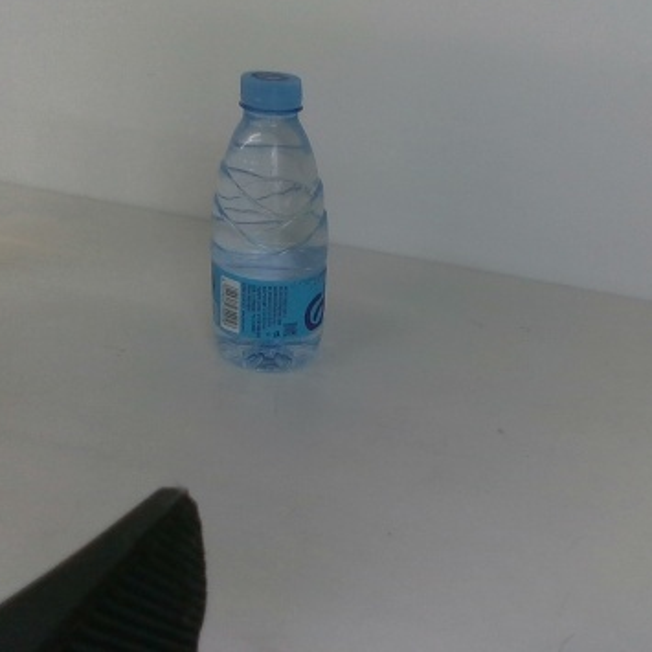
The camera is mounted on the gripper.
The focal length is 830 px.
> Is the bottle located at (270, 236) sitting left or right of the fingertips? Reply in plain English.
left
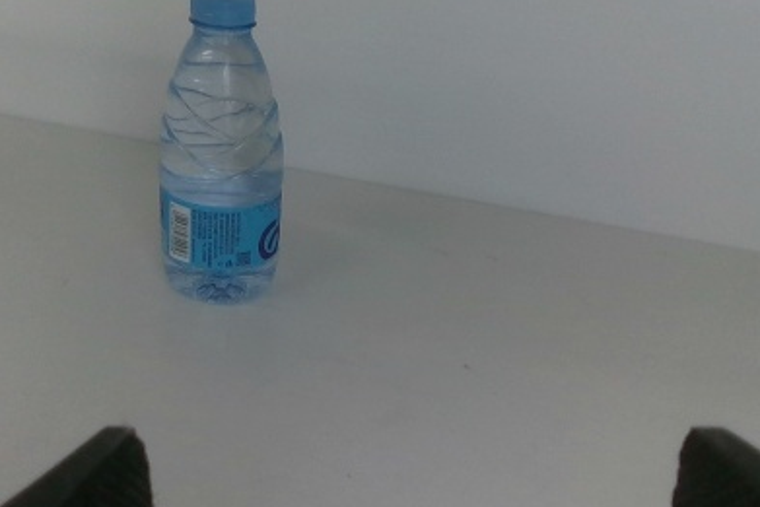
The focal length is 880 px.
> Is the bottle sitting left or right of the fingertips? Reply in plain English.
left
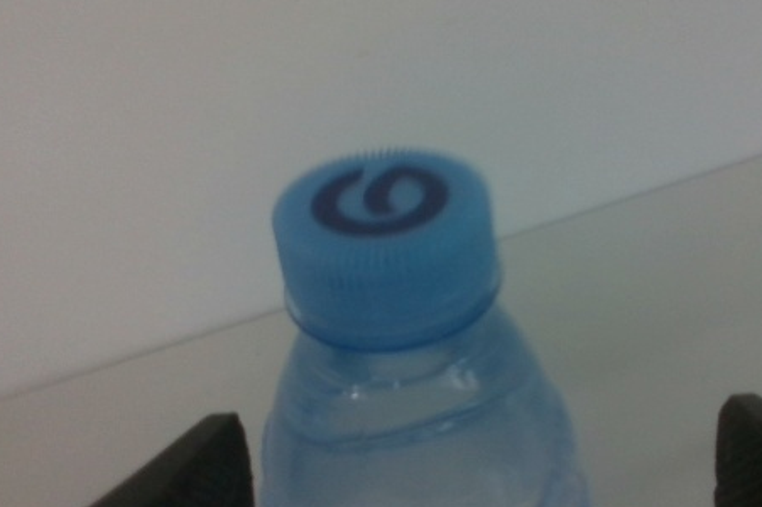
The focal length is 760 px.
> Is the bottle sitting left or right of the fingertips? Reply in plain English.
left
